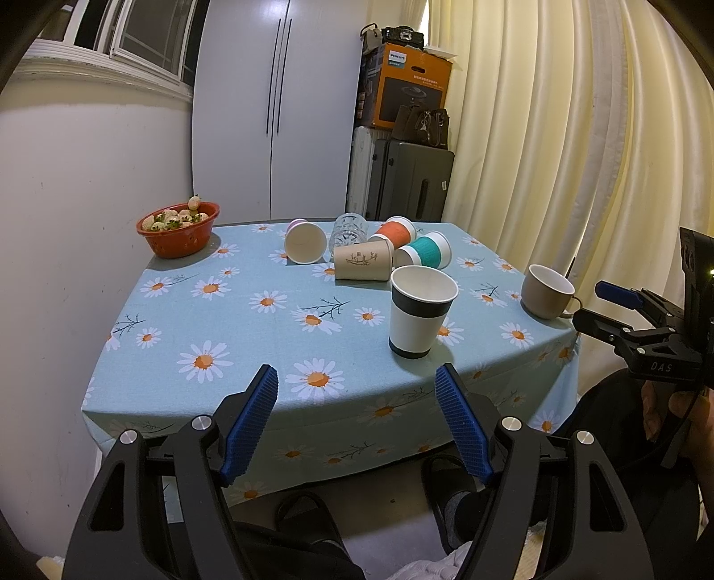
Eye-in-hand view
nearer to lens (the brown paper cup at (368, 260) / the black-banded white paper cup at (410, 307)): the black-banded white paper cup
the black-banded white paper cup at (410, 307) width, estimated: 0.059 metres
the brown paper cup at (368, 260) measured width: 0.057 metres
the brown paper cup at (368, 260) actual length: 0.089 metres
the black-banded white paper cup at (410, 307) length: 0.107 metres
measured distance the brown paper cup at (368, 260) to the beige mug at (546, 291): 0.306 metres
